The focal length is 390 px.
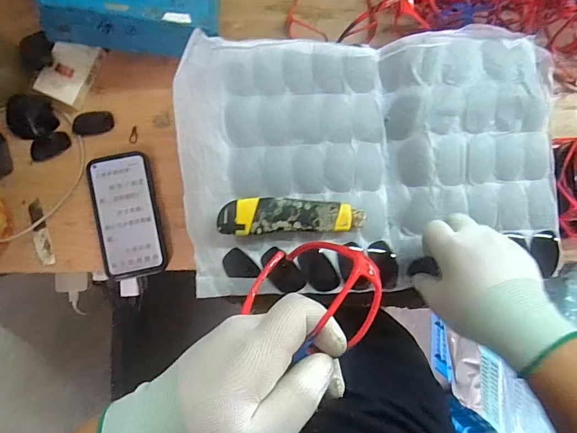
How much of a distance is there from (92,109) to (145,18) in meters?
0.159

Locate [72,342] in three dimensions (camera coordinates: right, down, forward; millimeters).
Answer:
(-490, 285, 879)

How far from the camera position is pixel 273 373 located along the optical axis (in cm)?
20.8

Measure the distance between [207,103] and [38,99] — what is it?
0.282 metres

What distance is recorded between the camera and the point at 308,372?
0.218m

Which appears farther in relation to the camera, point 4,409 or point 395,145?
point 4,409

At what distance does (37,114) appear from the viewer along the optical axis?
53.5cm

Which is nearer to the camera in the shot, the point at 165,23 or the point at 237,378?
the point at 237,378

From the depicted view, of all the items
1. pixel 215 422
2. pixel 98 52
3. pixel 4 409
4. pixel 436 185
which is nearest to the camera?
pixel 215 422

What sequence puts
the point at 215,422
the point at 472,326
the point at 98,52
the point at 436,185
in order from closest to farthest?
the point at 215,422
the point at 472,326
the point at 436,185
the point at 98,52

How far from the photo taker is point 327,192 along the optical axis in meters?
0.439

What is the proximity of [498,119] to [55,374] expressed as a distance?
0.955m

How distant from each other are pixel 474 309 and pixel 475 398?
2.662 ft

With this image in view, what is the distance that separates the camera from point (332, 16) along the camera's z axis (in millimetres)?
560

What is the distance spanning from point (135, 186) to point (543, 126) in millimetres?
512

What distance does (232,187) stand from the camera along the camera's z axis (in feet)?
1.394

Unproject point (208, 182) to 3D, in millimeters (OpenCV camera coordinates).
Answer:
(-86, -37, 419)

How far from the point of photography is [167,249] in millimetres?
526

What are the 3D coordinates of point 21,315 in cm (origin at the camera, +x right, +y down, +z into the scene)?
(-50.1, 18.6, 72.9)

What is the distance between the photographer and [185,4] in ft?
1.486

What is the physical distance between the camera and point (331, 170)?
43.8cm

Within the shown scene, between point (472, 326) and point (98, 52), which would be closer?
point (472, 326)

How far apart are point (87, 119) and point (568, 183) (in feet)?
2.111
